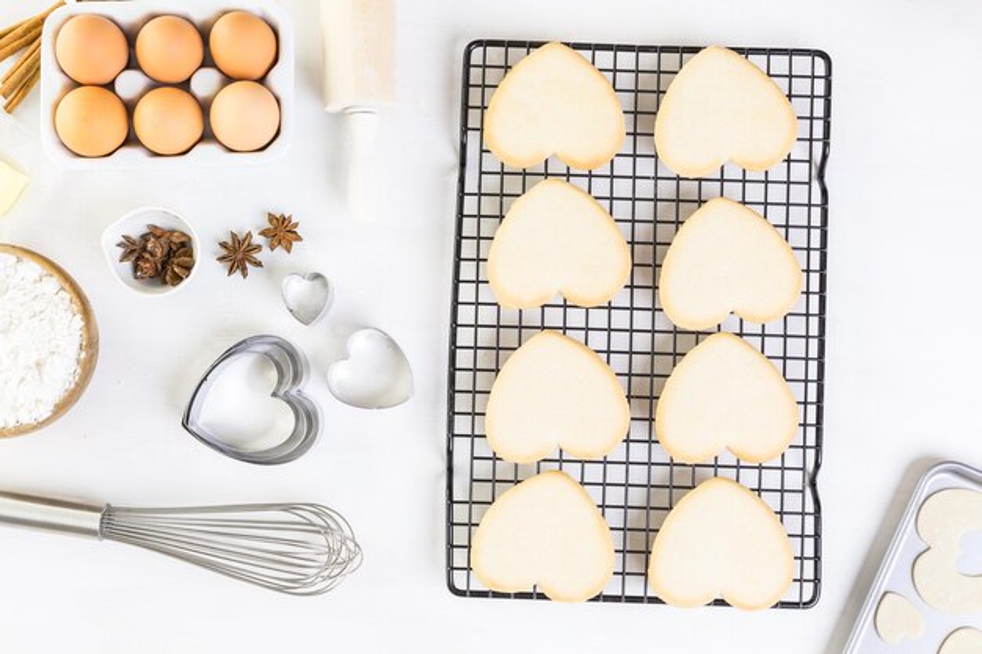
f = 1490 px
**From the camera, how far is point (124, 152)?**
Roughly 93.2 centimetres.

**Let me know the depth of the heart shaped cookie @ (723, 116).**
Roughly 98.5 centimetres.

**What distance separates the large heart cookie cutter @ (281, 391) from the camera?**
Roughly 100.5 centimetres.

**In this picture, how far from the camera is the brown egg @ (91, 49)?**
Roughly 91.9 centimetres.

**Give an estimate of the distance between the brown egg @ (91, 49) and the heart shaped cookie @ (723, 116).**
Roughly 40.7 centimetres.

**What's the distance from my viewpoint to point (441, 207)?**
Roughly 102.1 centimetres.

